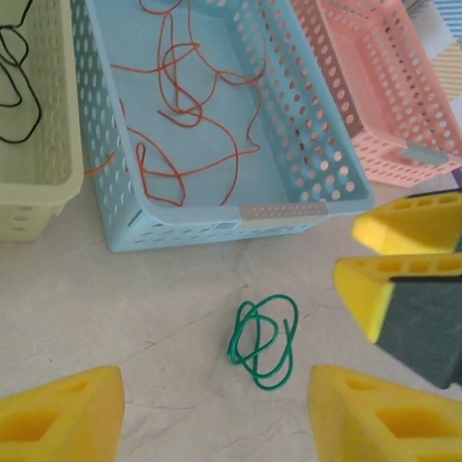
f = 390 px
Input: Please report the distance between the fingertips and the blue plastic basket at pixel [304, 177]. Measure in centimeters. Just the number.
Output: 30.2
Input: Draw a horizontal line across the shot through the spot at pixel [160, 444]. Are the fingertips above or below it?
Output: above
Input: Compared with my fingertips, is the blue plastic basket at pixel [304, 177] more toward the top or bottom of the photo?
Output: top
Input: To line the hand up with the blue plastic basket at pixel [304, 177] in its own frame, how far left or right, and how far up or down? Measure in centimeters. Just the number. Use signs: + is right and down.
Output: (8.7, 3.7)
